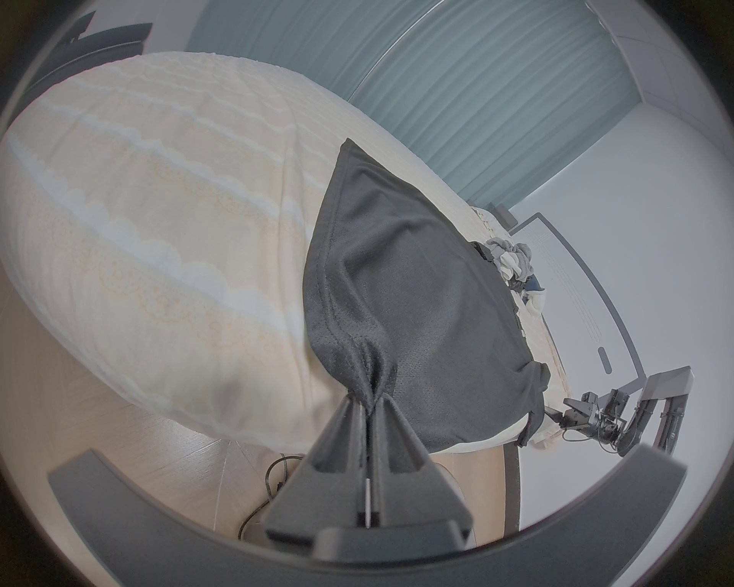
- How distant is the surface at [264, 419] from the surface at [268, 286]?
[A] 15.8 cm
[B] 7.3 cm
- B
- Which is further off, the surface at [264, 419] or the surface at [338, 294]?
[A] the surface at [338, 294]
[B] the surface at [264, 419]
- A
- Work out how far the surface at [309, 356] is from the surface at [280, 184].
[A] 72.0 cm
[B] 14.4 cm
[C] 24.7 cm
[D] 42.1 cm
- B
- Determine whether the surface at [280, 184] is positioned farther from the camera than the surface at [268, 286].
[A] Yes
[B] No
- A
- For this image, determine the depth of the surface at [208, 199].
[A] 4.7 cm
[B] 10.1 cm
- B
